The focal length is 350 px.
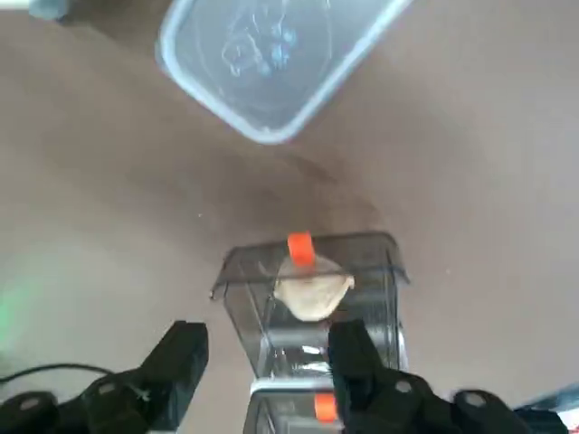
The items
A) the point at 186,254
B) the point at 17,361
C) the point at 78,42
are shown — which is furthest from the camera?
the point at 17,361

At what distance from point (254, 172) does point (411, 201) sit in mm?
132

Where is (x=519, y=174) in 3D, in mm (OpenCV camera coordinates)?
(175, -36, 267)

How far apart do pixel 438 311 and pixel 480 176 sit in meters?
0.154

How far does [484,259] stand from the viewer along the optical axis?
1.037ft

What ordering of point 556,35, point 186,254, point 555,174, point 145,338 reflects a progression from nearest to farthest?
point 556,35
point 555,174
point 186,254
point 145,338

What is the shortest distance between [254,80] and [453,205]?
0.186 meters

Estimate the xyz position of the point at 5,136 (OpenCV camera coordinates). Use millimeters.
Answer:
(-240, -71, 290)

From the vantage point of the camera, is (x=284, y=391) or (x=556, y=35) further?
(x=284, y=391)

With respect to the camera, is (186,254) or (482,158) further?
(186,254)

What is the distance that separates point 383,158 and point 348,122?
0.040 m

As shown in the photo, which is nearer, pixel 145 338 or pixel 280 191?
pixel 280 191

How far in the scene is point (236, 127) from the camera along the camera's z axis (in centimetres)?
26.6

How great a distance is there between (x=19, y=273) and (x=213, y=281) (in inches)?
8.76

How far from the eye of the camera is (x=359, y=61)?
233 mm

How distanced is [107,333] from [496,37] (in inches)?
19.30

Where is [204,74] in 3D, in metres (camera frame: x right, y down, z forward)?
(-0.062, -0.104, 0.247)

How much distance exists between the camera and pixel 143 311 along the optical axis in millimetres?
402

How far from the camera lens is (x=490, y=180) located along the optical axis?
0.273 metres

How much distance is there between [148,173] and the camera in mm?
298

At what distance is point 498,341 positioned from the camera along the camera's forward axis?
1.229 ft

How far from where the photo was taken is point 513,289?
33.3 centimetres

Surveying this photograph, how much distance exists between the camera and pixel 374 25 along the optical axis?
0.220 metres
